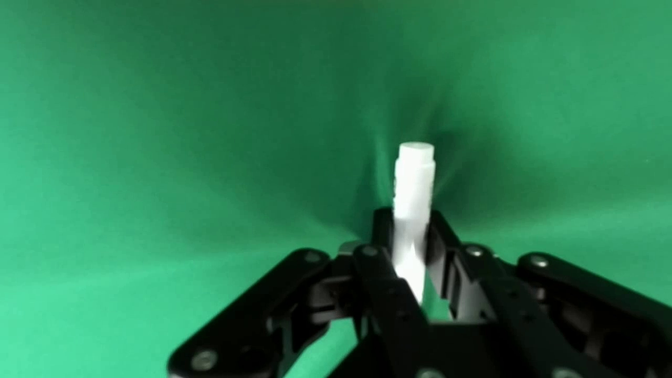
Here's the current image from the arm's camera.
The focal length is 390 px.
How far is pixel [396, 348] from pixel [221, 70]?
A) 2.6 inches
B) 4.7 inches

B)

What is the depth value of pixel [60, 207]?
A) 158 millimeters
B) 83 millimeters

A)

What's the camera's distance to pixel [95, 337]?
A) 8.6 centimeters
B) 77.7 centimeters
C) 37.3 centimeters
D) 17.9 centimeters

D)

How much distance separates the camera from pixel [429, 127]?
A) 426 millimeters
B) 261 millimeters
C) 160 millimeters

C)

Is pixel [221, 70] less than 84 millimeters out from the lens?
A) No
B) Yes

A)

